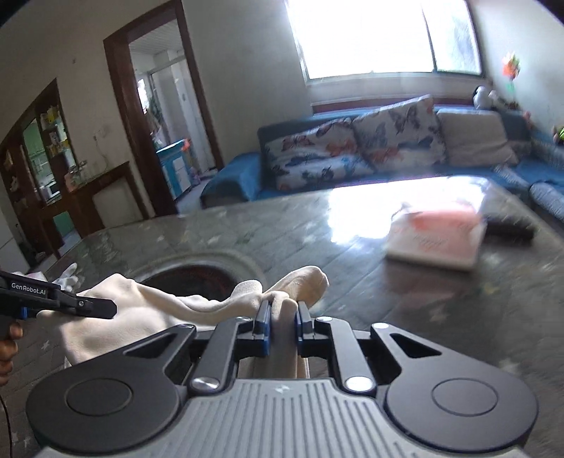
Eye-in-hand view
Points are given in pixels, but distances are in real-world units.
Find the distance between point (233, 275) and point (208, 41). Round it. Don't use digits.
Two hundred four centimetres.

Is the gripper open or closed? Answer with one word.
Closed

Calculate the distance from point (114, 93) to the spot at (247, 233). Round it. Don't use digits.
Two hundred thirty-nine centimetres.

Distance of the spot at (247, 233) from the lens? Round it. Don't use digits.
Forty-six centimetres.

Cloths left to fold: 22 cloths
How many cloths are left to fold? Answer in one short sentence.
There are 22 cloths left to fold.

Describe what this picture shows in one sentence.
A black gripper is at a cream-coloured cloth on a dark speckled surface, with a blue sofa, patterned cushions and a bright window in the room behind.

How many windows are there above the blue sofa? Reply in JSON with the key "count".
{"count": 1}

In terms of distance to the camera, which is greater: point (134, 149) or point (188, 49)?
Point (134, 149).

